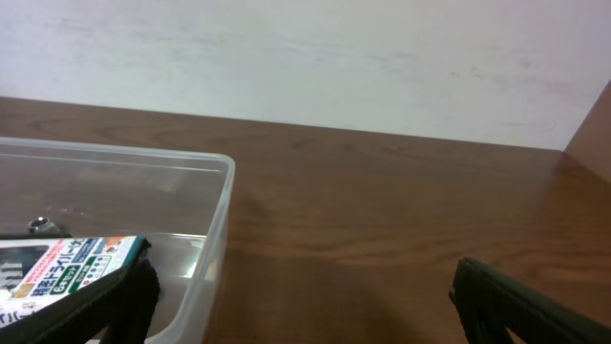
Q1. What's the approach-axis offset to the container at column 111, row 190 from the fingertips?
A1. Measured along the approach axis, the fingertips are short of the container by 0.197 m.

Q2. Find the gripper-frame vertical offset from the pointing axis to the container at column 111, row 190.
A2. The gripper's vertical error to the container at column 111, row 190, expressed in its own frame, is 0.074 m down.

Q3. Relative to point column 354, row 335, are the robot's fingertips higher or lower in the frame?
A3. The robot's fingertips are higher in the frame.

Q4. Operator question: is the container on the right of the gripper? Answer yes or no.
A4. No.

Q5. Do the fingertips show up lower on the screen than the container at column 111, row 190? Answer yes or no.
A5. Yes.

